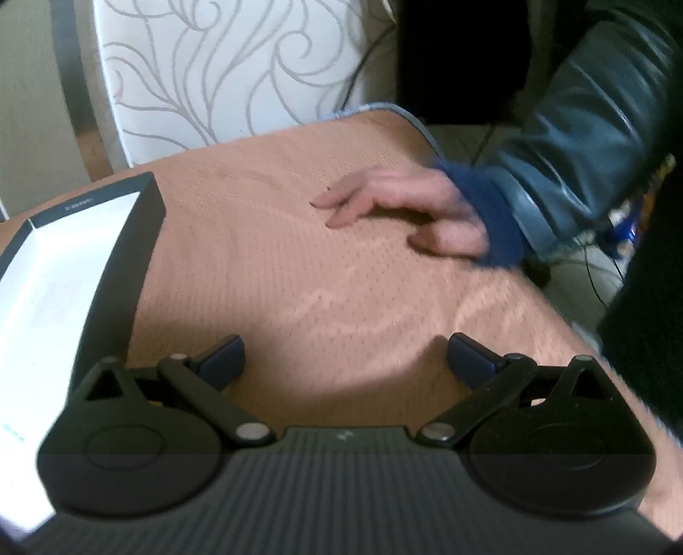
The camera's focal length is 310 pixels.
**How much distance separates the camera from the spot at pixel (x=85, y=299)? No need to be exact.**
Approx. 18cm

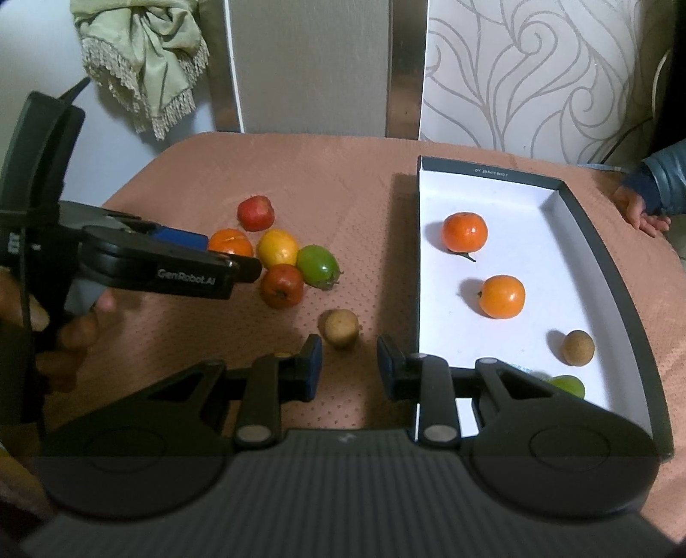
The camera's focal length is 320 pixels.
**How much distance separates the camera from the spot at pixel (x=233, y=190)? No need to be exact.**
Approx. 35cm

